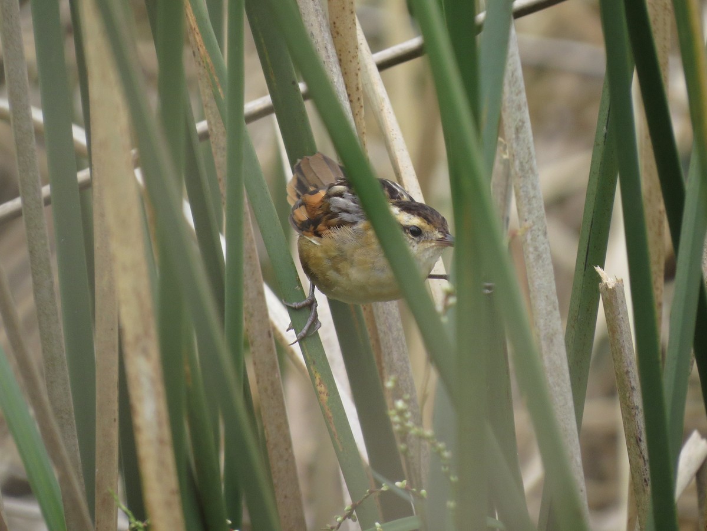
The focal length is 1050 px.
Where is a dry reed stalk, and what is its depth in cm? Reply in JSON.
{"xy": [541, 262], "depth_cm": 45.1}
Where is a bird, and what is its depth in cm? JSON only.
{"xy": [353, 237], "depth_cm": 54.6}
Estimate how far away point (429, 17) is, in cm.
30.4
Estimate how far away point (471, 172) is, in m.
0.307
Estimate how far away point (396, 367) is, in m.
0.472
